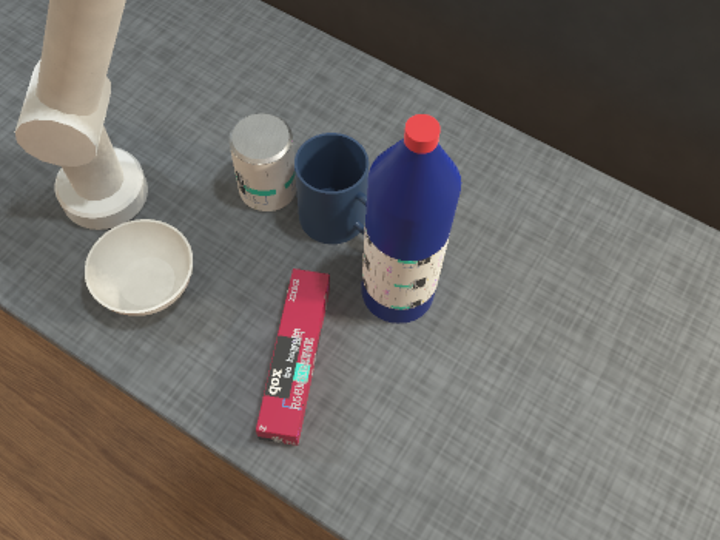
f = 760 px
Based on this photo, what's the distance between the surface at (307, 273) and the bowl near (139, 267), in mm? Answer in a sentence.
My estimate is 207 millimetres.
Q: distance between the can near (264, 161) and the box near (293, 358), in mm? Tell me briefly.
approx 227 millimetres
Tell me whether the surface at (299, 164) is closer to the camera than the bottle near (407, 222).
No.
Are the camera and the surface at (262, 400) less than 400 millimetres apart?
No.
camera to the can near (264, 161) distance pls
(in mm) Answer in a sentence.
The camera is 872 millimetres from the can near (264, 161).
